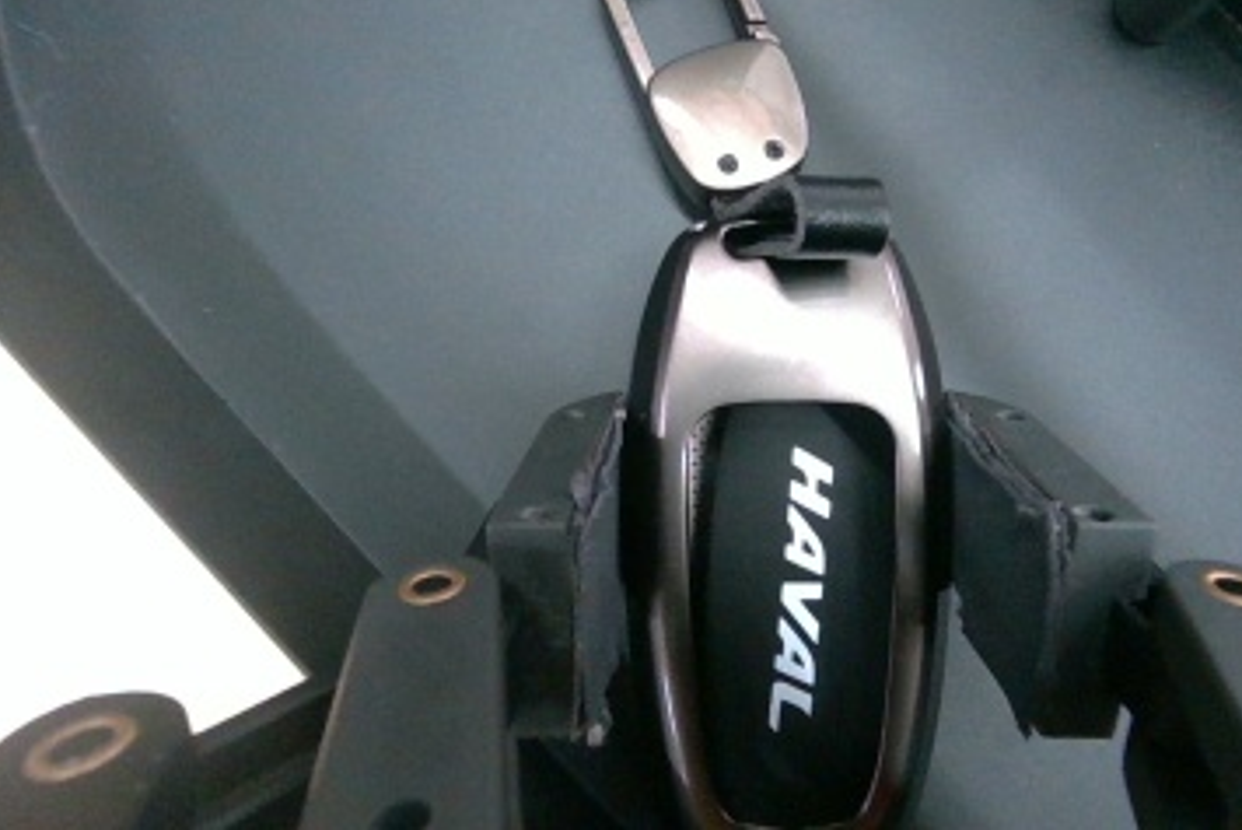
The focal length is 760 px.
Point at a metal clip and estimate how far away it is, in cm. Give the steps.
Location: (729, 110)
Edges: (648, 101), (777, 47)
Size in the image = √((777 - 648)² + (101 - 47)²) = 140 px
True size ≈ 2.0 cm
Depth = focal length × true size / size in the image = 760 × 2.0 / 140 = 10.9 cm
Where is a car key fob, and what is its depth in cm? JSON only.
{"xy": [785, 569], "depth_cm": 8.8}
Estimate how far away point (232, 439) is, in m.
0.11
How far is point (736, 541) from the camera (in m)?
0.09
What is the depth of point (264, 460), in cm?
10.9
